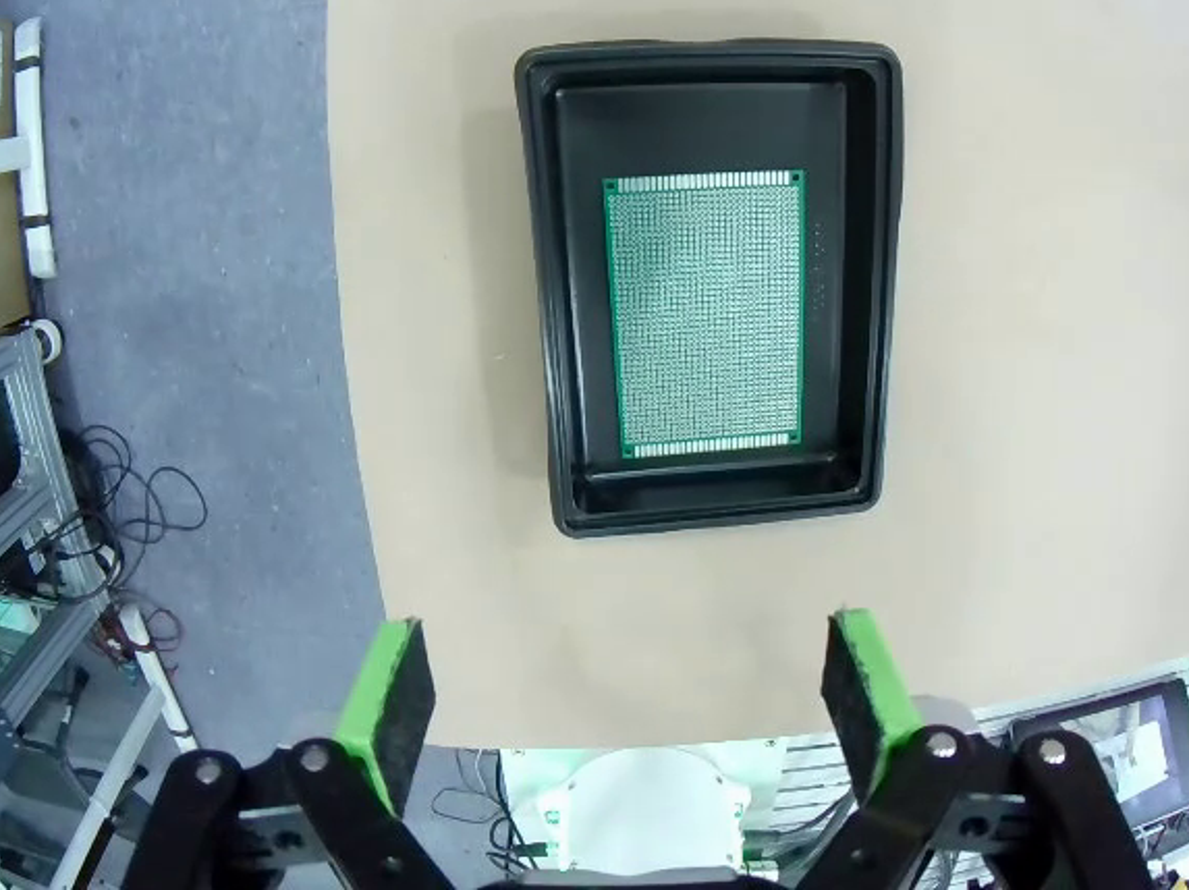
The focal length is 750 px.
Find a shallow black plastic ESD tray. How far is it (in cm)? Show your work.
Location: (611, 110)
Endpoints: (540, 293), (894, 266)
Size in the image = sqrt((894 - 540)^2 + (293 - 266)^2) = 355 px
Real size ≈ 13.4 cm
Distance from the camera = focal length * real size / size in the image = 750 * 13.4 / 355 = 28.3 cm
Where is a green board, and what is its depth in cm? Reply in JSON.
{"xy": [706, 247], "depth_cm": 29.0}
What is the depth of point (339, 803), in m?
0.090
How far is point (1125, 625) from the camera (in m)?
0.394
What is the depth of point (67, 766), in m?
1.312
